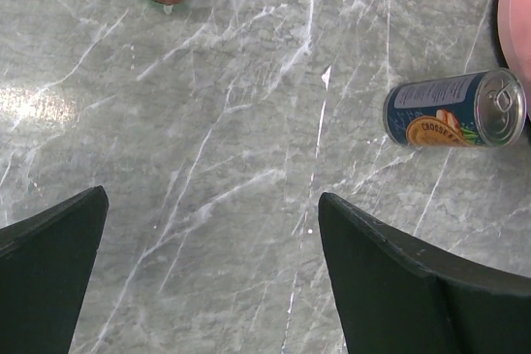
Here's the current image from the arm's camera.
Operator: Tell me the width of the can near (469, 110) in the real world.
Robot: 6.7 centimetres
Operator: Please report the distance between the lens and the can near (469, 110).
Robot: 33.7 centimetres
